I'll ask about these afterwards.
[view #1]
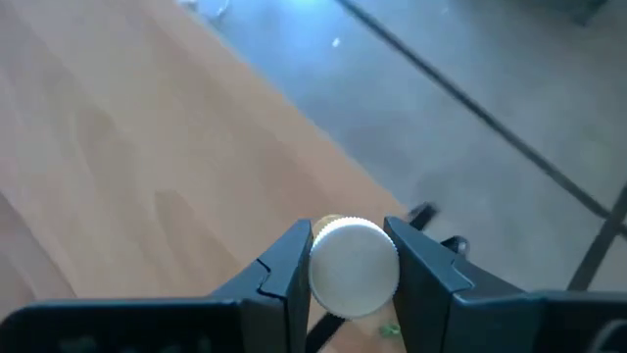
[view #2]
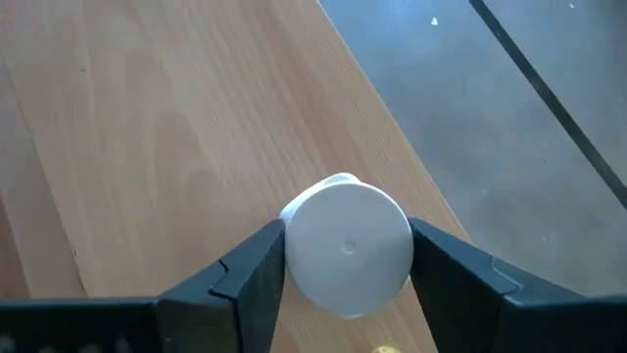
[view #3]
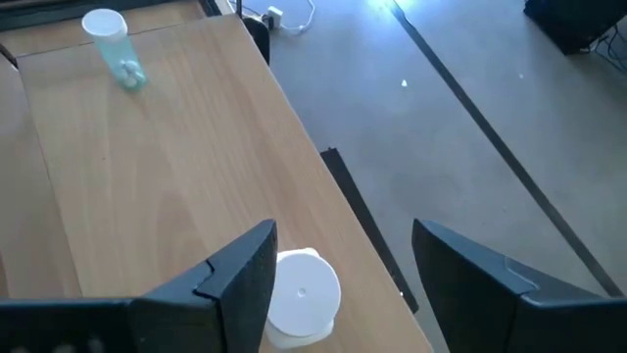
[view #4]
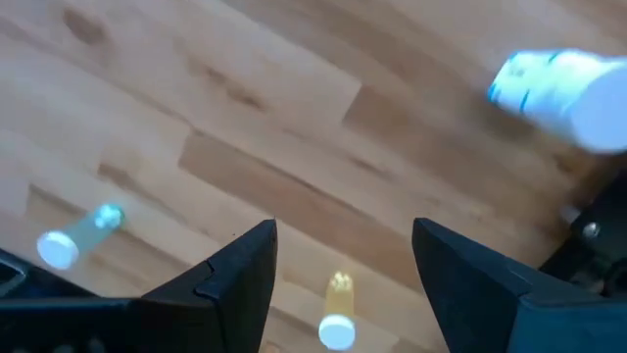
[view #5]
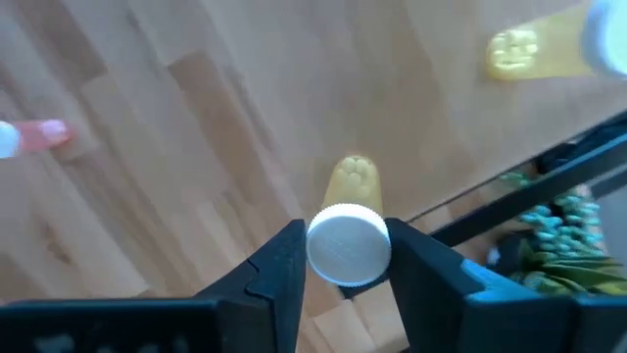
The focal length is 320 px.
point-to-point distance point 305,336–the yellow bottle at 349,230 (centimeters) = 30.9
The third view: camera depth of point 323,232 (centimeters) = 25.0
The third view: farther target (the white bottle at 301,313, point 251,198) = point 251,198
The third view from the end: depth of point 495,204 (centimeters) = 151.6
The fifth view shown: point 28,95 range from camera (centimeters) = 26.7
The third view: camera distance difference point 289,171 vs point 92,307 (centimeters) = 23.0
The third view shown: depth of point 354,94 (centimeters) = 162.0
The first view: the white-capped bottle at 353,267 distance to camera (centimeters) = 8.6
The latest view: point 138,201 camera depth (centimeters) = 29.8
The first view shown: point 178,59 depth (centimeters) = 26.1
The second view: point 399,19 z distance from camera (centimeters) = 151.4
